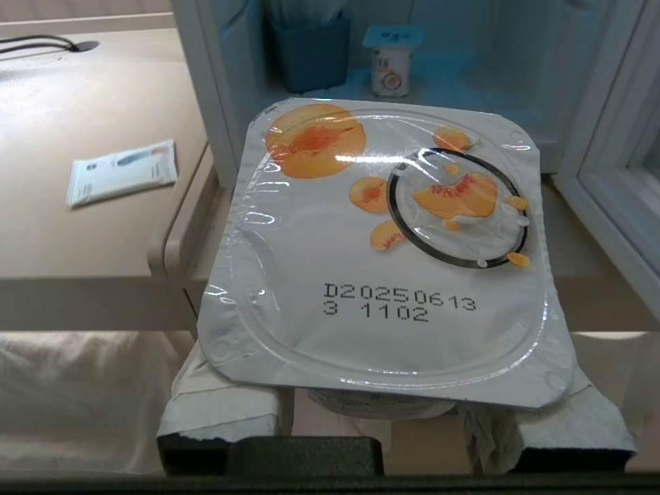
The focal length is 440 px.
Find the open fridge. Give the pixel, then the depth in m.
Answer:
(203,83), 0.394 m

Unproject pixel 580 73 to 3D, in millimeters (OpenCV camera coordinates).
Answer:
(218, -151, 388)

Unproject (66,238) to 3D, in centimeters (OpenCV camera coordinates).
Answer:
(-26.9, -0.9, 45.4)

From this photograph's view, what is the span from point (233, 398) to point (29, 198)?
549mm

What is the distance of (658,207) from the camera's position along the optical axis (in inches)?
13.27

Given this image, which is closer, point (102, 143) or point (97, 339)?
point (102, 143)

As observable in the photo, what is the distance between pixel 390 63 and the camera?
478mm

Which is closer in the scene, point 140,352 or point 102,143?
point 102,143

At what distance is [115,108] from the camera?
0.663 meters

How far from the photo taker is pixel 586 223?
0.390 meters

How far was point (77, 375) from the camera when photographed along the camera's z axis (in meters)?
0.744

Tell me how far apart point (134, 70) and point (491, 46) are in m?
0.576

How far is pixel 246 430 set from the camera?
72 millimetres

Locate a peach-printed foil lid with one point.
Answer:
(383, 254)

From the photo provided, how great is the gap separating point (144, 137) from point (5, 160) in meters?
0.177

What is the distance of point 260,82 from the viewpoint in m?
0.490

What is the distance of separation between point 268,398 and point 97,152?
0.590 meters

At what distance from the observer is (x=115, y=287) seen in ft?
1.389

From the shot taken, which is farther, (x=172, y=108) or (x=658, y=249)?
(x=172, y=108)
